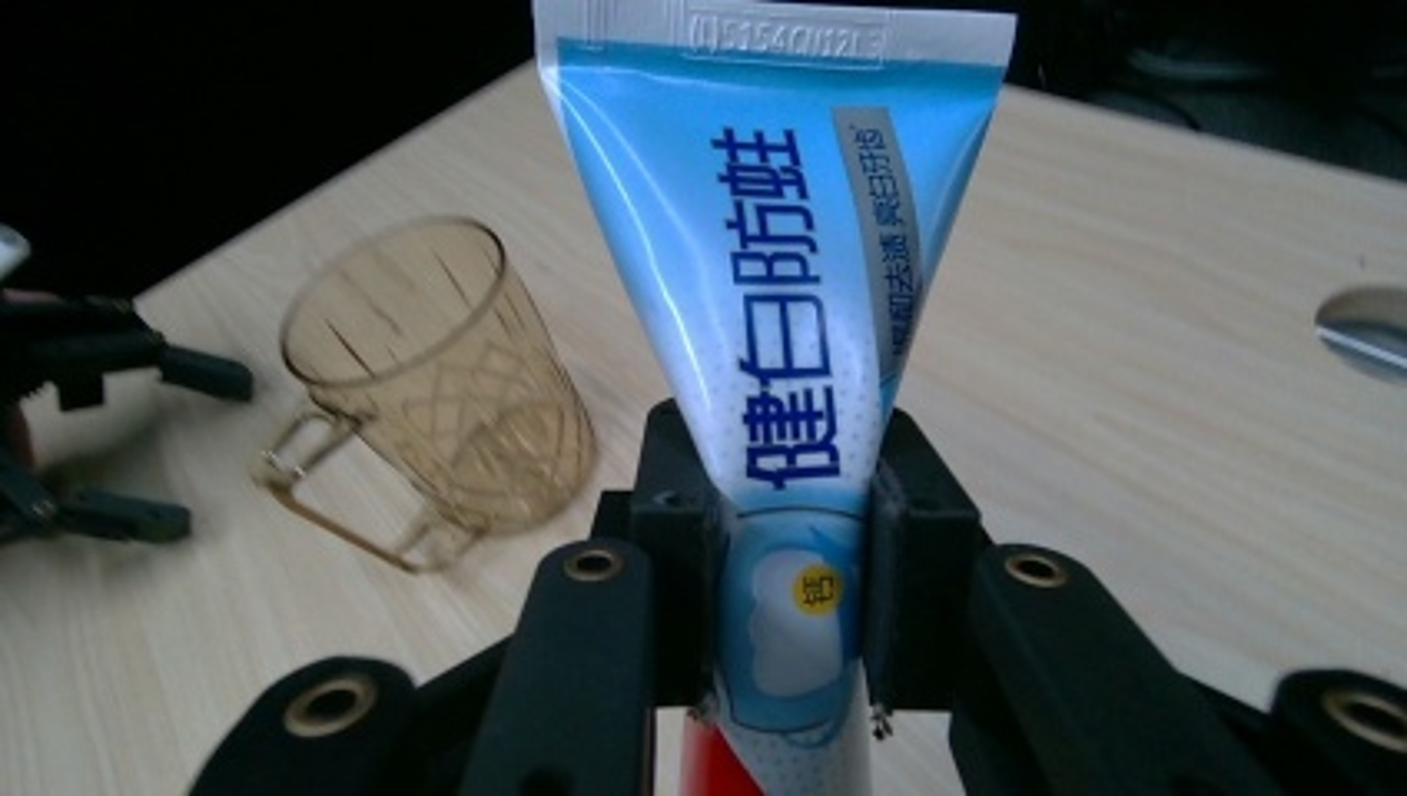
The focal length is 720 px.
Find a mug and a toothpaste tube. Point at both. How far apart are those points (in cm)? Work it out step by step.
Mug: pixel (426, 406), depth: about 22.6 cm
Toothpaste tube: pixel (774, 124), depth: about 8.3 cm
Difference across the image: about 10.1 cm
Depth difference = 22.6 - 8.3 = 14.3 cm
Straight-line distance = sqrt(difference across the image^2 + depth difference^2) = sqrt(10.1^2 + 14.3^2) = 17.5 cm
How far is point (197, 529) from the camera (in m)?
0.33
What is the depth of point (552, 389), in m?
0.26
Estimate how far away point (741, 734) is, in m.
0.08
